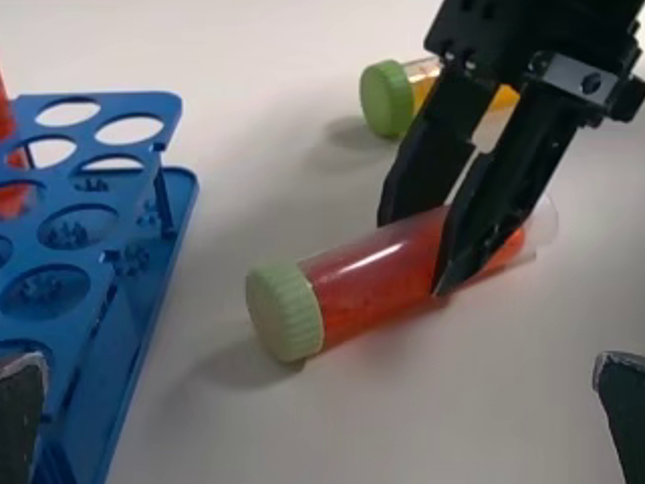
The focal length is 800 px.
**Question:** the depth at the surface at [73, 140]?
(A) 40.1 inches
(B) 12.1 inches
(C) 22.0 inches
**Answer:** B

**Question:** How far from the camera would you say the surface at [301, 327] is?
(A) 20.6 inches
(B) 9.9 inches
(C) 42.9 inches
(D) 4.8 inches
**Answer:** B

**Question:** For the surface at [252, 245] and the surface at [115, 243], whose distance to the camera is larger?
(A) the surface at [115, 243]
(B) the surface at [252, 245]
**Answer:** B

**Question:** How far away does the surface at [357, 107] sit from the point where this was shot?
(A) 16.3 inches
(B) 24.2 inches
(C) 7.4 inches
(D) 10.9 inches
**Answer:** A

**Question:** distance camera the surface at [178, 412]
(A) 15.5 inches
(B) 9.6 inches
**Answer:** B

